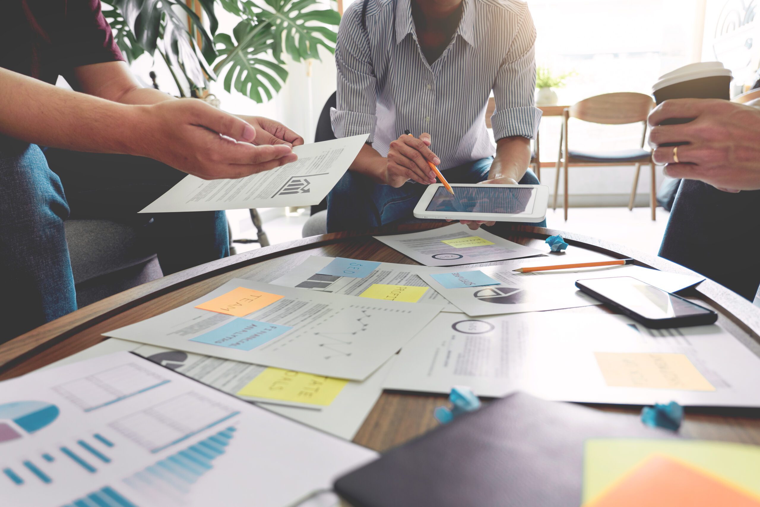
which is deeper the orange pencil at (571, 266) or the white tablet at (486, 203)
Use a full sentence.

Given the orange pencil at (571, 266) and the white tablet at (486, 203), the farther one from the lens is the white tablet.

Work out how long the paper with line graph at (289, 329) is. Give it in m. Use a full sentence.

The longest measurement of the paper with line graph at (289, 329) is around 0.298 m.

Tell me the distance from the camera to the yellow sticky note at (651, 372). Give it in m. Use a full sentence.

The yellow sticky note at (651, 372) lies at roughly 0.399 m from the camera.

